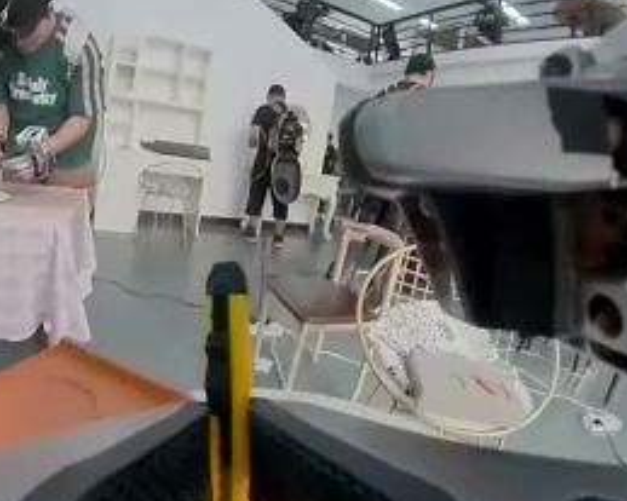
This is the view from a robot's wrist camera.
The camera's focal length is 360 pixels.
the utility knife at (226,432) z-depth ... 0.10 m.
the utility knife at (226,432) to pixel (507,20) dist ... 6.18 m.
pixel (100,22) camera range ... 2.50 m.
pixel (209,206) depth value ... 3.53 m.
